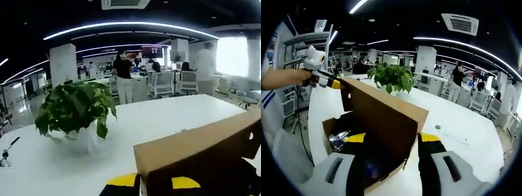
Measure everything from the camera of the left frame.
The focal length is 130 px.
If I'm looking through this camera, how far away is the spot at pixel <159, 54>?
a: 10.124 m
b: 5.716 m
c: 17.931 m
d: 3.227 m
=> d: 3.227 m
Is the spot at pixel <60, 148> further back in the scene than the spot at pixel <164, 62>?
a: Yes
b: No
=> b: No
The spot at pixel <168, 152> or the spot at pixel <112, 177>: which one is farther away from the camera?
a: the spot at pixel <168, 152>
b: the spot at pixel <112, 177>
=> b: the spot at pixel <112, 177>
The spot at pixel <79, 148> vs the spot at pixel <118, 139>: is the first one farther from the camera?
a: No
b: Yes
=> a: No
What is the Euclidean distance between the spot at pixel <118, 139> and the spot at pixel <79, 148>?
a: 1.843 m
b: 0.862 m
c: 0.404 m
d: 0.189 m
=> d: 0.189 m
